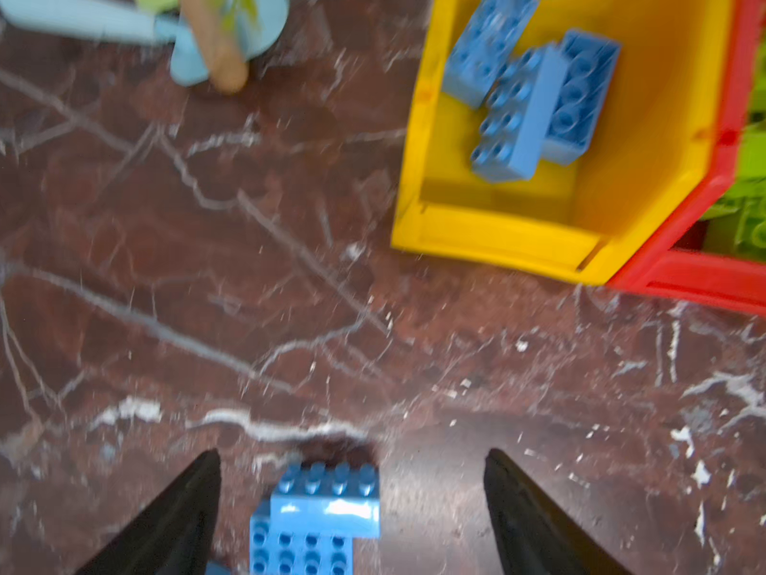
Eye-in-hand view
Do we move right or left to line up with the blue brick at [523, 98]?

Right.

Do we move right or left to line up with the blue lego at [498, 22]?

Right.

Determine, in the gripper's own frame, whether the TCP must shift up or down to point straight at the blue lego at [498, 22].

Up.

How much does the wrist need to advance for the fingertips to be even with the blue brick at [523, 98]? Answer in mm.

141 millimetres.

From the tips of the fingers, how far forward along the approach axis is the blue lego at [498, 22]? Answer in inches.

7.0 inches.

